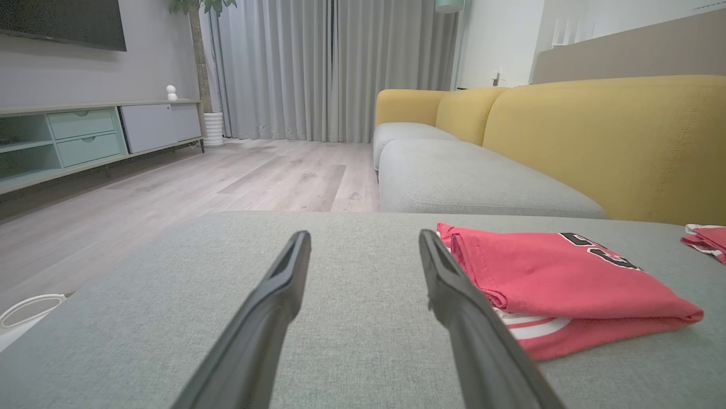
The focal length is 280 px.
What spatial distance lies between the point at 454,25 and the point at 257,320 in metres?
4.068

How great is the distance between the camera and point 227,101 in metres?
3.597

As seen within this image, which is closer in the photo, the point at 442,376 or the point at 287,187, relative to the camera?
the point at 442,376

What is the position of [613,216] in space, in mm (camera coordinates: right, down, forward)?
(677, 1, 725)

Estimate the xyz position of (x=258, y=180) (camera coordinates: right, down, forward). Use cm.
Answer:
(-73.7, -25.5, 194.9)

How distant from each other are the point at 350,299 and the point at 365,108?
11.942 feet

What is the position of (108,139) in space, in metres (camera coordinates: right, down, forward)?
(-1.620, -0.490, 1.693)

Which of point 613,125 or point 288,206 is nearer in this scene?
point 613,125

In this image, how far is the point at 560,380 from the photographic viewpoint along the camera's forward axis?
0.671 ft

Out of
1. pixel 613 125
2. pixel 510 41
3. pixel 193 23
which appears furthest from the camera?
pixel 193 23

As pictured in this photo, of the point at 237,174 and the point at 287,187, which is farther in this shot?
the point at 237,174

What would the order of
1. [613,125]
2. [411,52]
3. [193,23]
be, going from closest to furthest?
[613,125]
[193,23]
[411,52]

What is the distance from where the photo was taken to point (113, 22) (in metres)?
1.896

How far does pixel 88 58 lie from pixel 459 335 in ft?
9.378

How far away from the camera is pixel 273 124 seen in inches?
145.72

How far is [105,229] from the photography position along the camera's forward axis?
1.207m

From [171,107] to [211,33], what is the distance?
5.682 feet

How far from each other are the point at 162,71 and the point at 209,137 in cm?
71.0

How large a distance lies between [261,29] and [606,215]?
390.9 centimetres

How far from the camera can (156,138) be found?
209.4cm

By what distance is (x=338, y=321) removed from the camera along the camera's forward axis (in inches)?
9.88

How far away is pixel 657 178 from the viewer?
62.7 centimetres

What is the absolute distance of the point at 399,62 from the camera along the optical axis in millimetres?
3388
